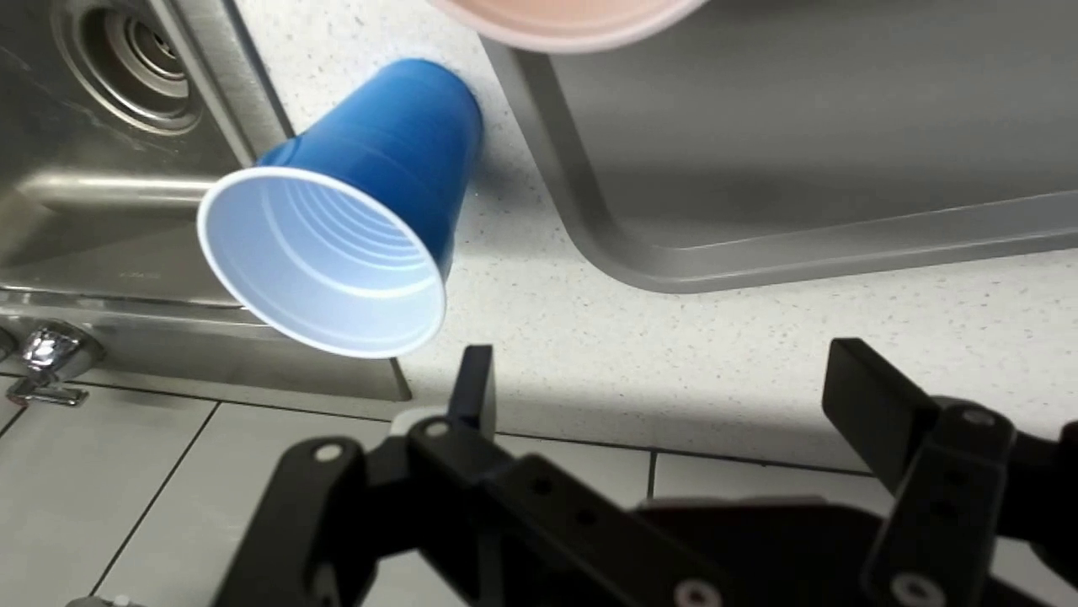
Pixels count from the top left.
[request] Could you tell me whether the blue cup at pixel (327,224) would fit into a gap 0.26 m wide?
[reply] yep
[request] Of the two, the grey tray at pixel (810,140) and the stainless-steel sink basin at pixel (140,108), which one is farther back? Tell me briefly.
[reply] I'd go with the stainless-steel sink basin.
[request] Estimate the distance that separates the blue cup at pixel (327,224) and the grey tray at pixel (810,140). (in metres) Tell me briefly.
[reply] My estimate is 0.217 m.
